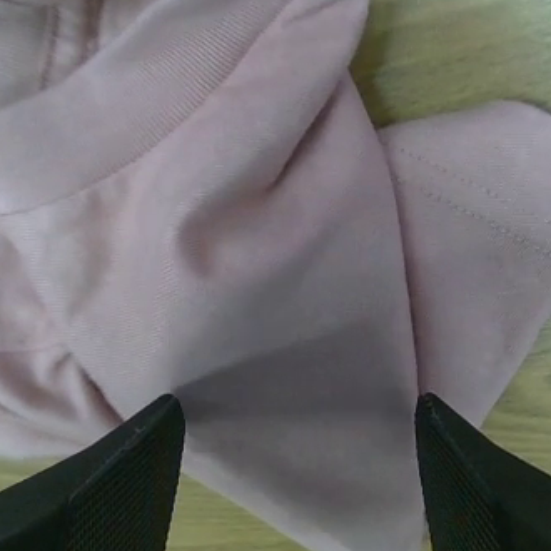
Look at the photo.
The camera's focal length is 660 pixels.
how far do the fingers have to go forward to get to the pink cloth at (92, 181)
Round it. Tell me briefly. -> The approach depth from the fingertips to the pink cloth at (92, 181) is about 0.04 meters.
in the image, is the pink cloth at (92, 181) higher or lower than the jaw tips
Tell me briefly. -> In the image, the pink cloth at (92, 181) appears higher than the jaw tips.
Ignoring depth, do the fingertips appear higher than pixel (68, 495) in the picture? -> Yes.
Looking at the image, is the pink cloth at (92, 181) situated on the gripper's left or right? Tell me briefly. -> With the gripper as reference, the pink cloth at (92, 181) sits to the left.
